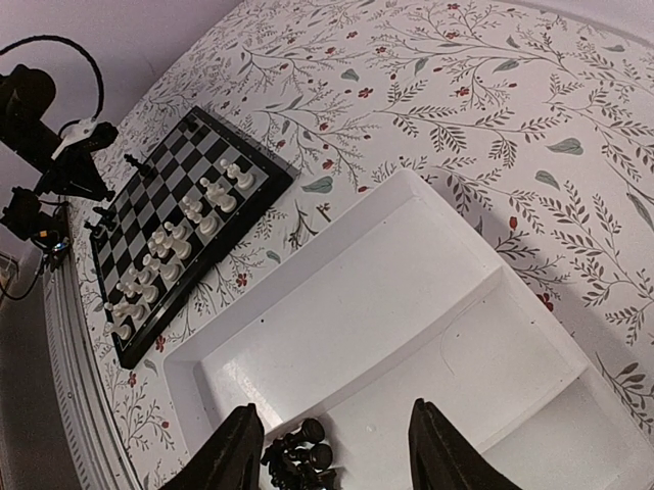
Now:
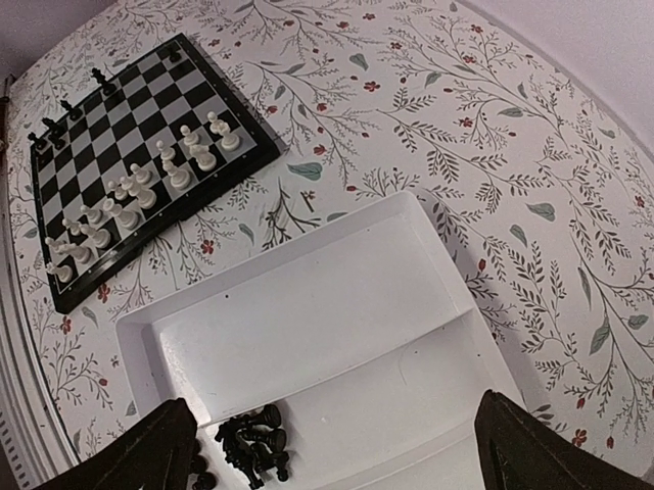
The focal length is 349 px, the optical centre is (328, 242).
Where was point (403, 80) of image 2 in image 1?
[393, 76]
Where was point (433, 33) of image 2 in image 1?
[413, 25]
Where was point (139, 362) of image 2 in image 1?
[189, 397]
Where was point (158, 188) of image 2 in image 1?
[192, 238]
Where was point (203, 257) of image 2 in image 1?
[239, 290]
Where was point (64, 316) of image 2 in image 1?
[130, 372]
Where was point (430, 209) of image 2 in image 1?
[444, 184]
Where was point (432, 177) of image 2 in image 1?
[440, 152]
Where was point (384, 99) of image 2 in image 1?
[379, 99]
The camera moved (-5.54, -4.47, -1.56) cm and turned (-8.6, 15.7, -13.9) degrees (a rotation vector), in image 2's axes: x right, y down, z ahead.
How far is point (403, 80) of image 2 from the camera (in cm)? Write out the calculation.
In image 1: (393, 76)
Lens distortion: too large to triangulate
Depth by eye ~ 34.8 cm
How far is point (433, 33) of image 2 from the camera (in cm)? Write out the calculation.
In image 1: (413, 25)
Lens distortion: too large to triangulate
Depth by eye ~ 37.6 cm
